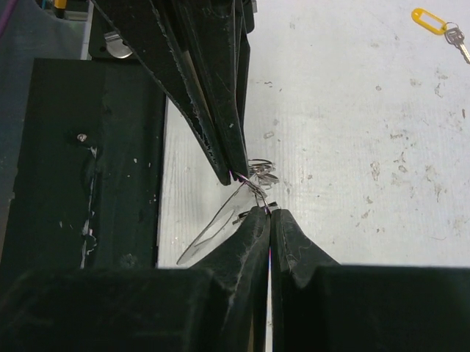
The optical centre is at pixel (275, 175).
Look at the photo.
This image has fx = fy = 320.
Quick one: the yellow tag relative to the gripper fingertips, in centimeters, axes x right, y down, z forward?
Answer:
(19.7, -21.9, 25.9)
Hey, could you tell me where the silver key sits relative to the gripper camera? Give me x, y, z in centimeters, with the axes defined as x right, y down, z forward.
Answer:
(23.0, -18.0, 40.8)
